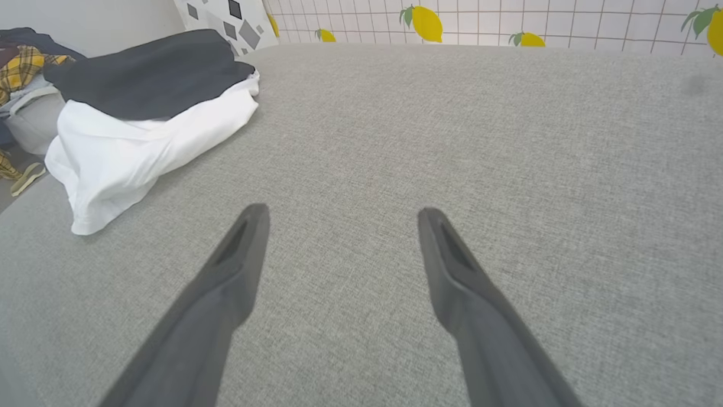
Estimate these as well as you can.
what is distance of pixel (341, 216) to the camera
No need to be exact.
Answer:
The camera is 24 cm from pixel (341, 216).
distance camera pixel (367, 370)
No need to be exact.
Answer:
Pixel (367, 370) sits about 17 cm away.
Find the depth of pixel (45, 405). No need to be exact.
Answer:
I'd say 21 cm.
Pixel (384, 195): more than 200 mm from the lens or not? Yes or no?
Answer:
Yes
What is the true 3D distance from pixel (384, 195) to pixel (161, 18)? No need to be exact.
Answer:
I'd say 196 cm.
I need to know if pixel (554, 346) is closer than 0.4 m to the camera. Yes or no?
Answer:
Yes
